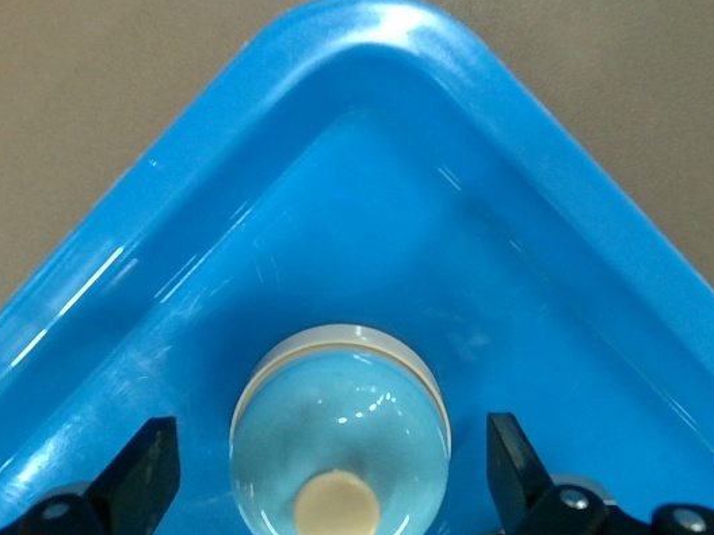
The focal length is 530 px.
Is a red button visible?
no

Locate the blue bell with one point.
(x=339, y=454)

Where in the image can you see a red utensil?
no red utensil visible

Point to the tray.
(x=378, y=34)

